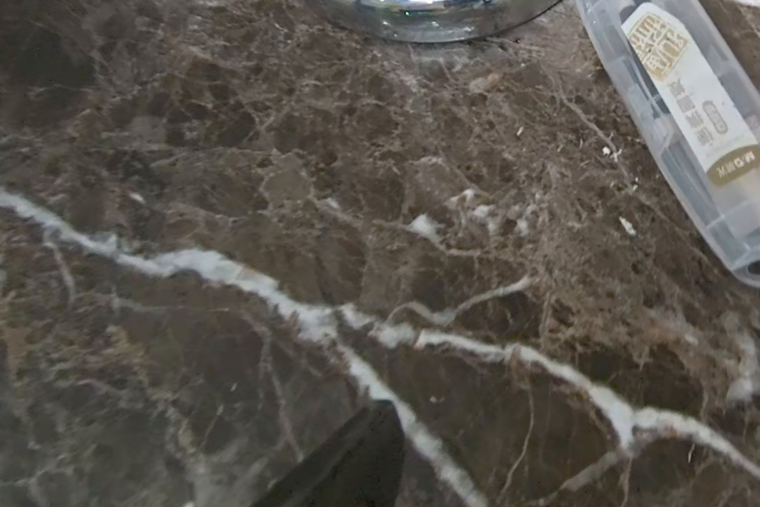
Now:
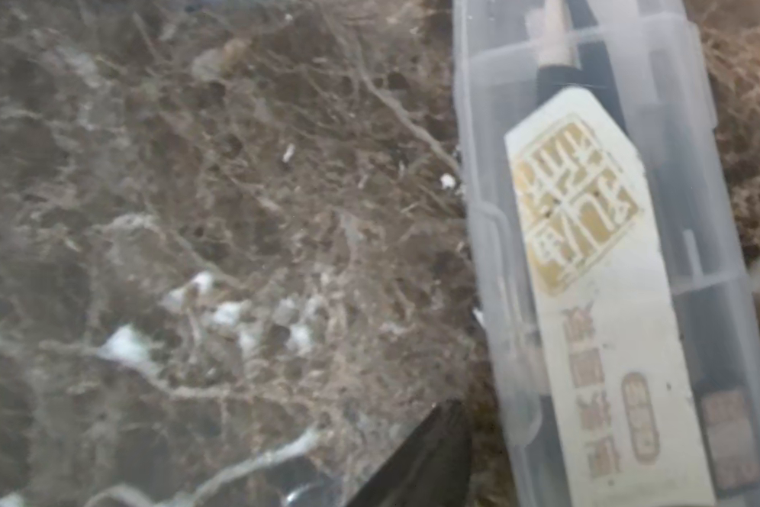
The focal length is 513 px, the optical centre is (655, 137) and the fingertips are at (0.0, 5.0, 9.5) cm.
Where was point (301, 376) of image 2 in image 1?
[522, 247]
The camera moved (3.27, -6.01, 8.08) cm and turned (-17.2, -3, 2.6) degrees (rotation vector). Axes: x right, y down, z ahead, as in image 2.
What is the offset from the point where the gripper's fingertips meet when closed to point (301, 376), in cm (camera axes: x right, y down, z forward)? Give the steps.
In image 1: (522, 247)
Lens distortion: small
Without the rotation = (522, 247) rotated by (17.2, 3, -2.6) degrees = (554, 96)
Parallax in y = 96 - 376 = -280 px
Pixels from centre = 96 - 137 = -41 px
Depth = (focal length × move down - pixels from centre × move ahead) / parallax = (513 × (-6.01) - (-41) × 8.08) / (-280) = (-3083.13 - (-331.28)) / (-280) = -2751.85 / (-280) = 9.8 cm
Right of the camera ≈ -6.8 cm
Down from the camera ≈ 4.3 cm
Offset = (right, down, depth) - fingertips = (-6.8, 4.3, 9.8) - (0.0, 5.0, 9.5) = (-6.8, -0.7, 0.3) cm
Would the fingertips close on that exact spot? no
